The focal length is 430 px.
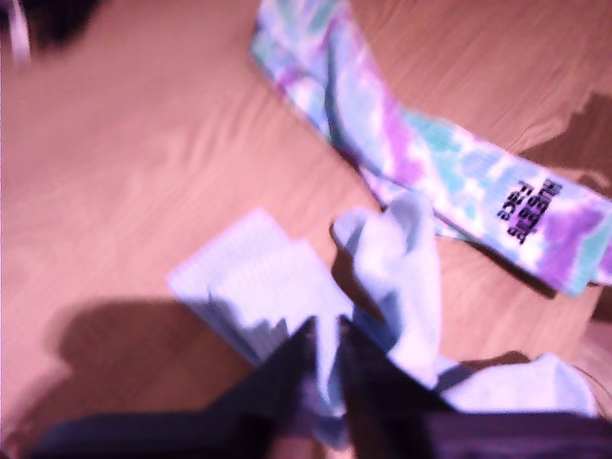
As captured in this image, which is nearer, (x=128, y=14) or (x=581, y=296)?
(x=581, y=296)

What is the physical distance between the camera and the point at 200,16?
0.395m

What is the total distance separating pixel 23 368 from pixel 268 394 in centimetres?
20.0

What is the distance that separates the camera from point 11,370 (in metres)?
0.222

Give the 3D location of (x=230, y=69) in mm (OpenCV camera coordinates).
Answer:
(-68, -138, 363)

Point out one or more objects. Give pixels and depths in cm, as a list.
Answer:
- white socks (392,277): 23.1 cm

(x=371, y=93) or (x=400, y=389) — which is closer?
(x=400, y=389)

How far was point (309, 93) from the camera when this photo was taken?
1.116 ft

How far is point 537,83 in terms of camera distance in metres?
0.406

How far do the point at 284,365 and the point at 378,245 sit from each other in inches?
6.09

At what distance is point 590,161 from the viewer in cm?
36.2

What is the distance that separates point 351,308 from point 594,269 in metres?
0.158

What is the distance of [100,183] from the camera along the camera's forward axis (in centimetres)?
28.8

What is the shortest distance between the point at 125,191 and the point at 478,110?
29.2 centimetres

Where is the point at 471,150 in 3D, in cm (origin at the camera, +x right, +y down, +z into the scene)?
(11.6, -6.1, 31.6)

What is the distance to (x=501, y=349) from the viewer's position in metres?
0.266

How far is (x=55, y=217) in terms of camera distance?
271 millimetres

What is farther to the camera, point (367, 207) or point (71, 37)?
point (71, 37)
